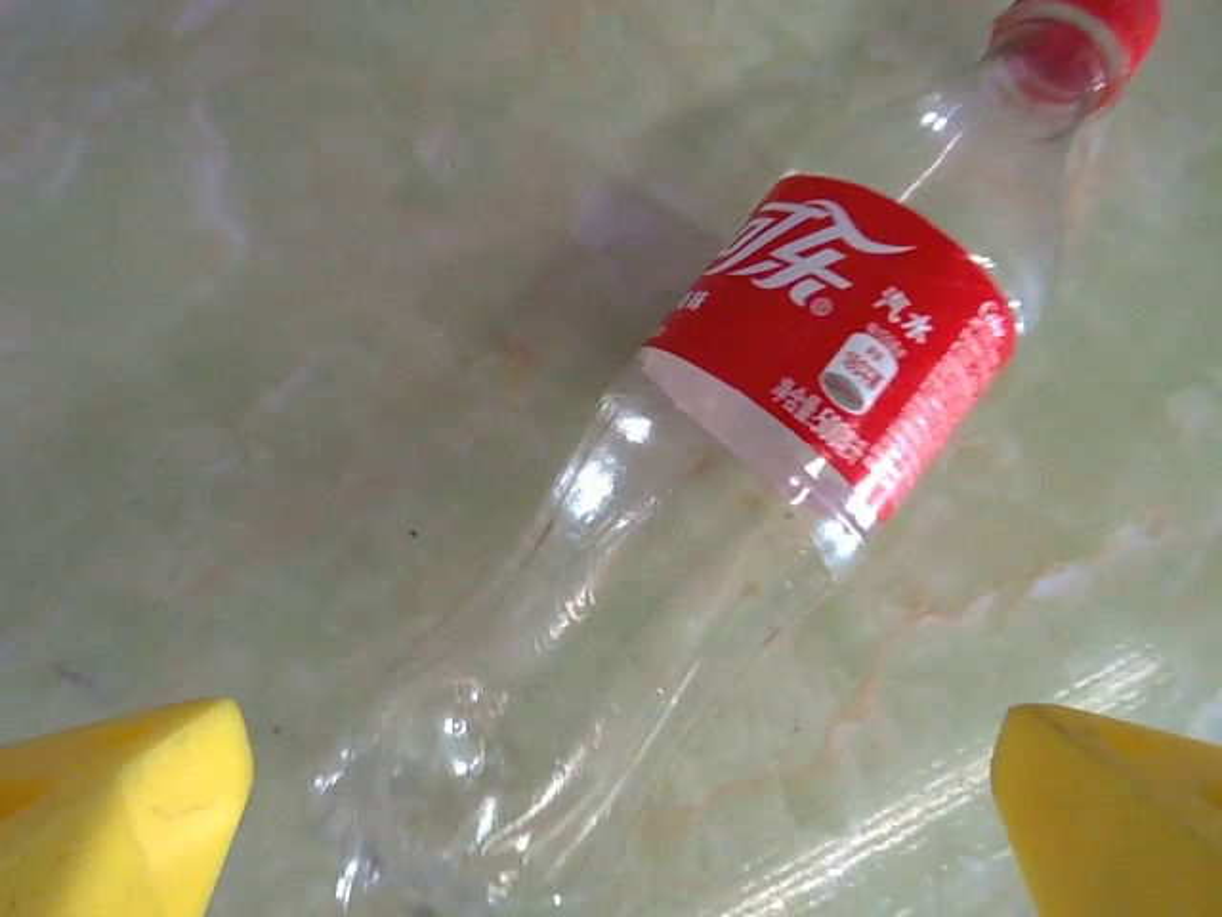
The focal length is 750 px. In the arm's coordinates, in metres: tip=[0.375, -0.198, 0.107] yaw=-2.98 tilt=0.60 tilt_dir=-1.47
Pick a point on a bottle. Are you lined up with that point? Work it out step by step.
Bottle: pixel (764, 480)
Going straight down, the gripper lands at: (606, 611)
Offset right in the picture ≈ 0.028 m
Offset up in the picture ≈ 0.030 m
Picture right, in the arm's axes = (cos(yaw), sin(yaw)) = (cos(-2.98), sin(-2.98)) = (-0.987, -0.161)
Picture up, in the arm's axes = (-sin(yaw), cos(yaw)) = (0.161, -0.987)
Move = offset right × picture right + offset up × picture up = 0.028 × (-0.987, -0.161) + 0.030 × (0.161, -0.987) = (-0.023, -0.034) m
Target = tip + move = (0.375, -0.198) + (-0.023, -0.034) = (0.352, -0.232) m
Length of the move = √((-0.023)² + (-0.034)²) = 0.041 m
Lined up (within 0.02 m)? 0.041 ≥ 0.02, so no
